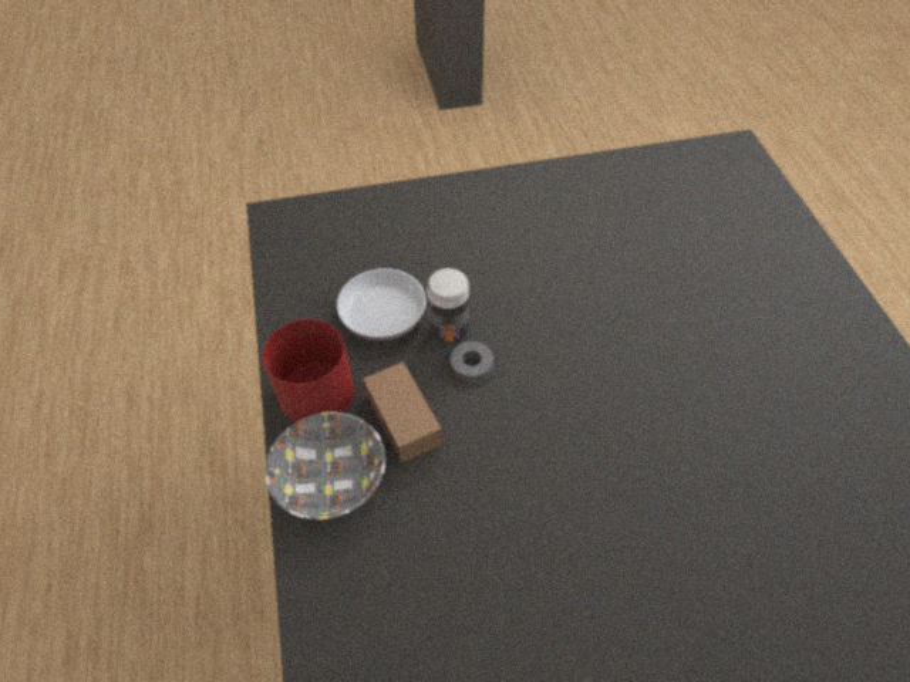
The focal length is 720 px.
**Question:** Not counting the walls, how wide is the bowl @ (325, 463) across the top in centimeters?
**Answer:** 16.3 cm

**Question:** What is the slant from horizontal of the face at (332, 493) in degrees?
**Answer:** 1 deg

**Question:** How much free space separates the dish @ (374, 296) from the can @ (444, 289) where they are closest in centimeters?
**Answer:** 1.2 cm

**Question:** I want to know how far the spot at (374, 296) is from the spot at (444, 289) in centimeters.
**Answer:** 19.0 cm

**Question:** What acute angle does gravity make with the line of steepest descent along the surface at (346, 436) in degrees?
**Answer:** 47 deg

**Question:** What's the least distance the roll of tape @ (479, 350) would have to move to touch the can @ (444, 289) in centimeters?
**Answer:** 1.6 cm

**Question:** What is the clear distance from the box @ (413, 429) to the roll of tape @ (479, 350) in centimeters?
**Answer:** 7.5 cm

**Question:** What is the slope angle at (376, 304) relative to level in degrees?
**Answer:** 0 deg

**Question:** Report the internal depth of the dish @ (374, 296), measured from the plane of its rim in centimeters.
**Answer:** 2.7 cm

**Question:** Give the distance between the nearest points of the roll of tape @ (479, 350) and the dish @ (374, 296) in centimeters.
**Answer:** 7.9 cm

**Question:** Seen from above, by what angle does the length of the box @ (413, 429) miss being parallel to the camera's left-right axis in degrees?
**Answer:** 63 deg

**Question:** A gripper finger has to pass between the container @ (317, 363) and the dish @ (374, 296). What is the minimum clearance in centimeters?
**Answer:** 5.5 cm

